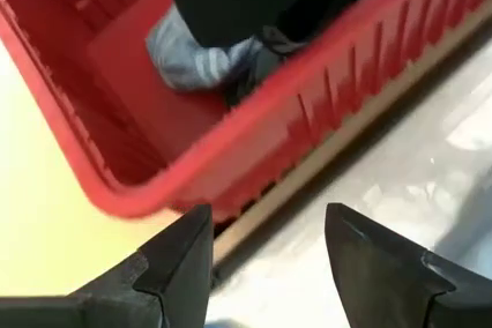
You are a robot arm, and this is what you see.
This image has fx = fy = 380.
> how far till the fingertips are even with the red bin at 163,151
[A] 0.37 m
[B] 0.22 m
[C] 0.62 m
[A]
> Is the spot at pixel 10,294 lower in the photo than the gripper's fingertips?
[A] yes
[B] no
[A]
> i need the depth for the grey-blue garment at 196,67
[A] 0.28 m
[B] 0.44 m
[B]
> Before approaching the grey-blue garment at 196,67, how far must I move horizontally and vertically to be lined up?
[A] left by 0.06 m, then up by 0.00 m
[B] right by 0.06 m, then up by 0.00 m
[A]
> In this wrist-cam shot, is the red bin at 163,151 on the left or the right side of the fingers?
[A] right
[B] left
[B]
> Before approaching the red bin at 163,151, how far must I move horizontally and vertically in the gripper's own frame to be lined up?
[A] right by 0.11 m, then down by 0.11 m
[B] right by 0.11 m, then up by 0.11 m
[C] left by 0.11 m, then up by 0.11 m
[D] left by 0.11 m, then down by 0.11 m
[D]
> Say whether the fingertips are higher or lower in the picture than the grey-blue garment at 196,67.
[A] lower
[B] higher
[A]
